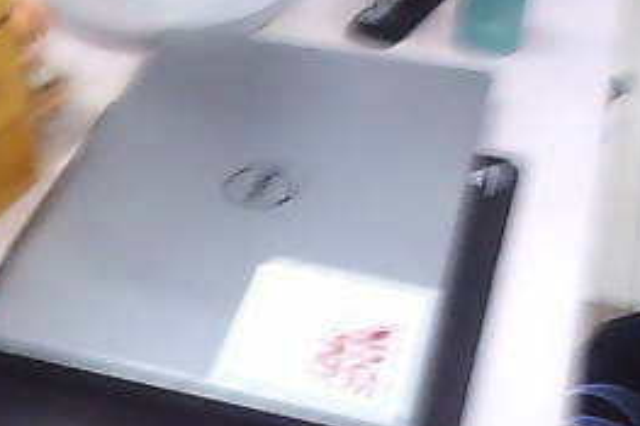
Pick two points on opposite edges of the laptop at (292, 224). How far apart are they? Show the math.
Actual span ≈ 22.8 cm
Opposite edges: (66, 171), (450, 261)
Span in pixels = √((450 − 66)² + (261 − 171)²) = 394 px
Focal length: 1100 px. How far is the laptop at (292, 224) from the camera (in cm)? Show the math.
Distance = focal length × actual span / span in pixels = 1100 × 22.8 / 394 = 63.7 cm
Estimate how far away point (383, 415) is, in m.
0.514
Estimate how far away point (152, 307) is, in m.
0.570
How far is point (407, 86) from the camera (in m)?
0.706
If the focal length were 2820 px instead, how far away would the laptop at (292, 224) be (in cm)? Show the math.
Distance = focal length × actual span / span in pixels = 2820 × 22.8 / 394 = 163.2 cm
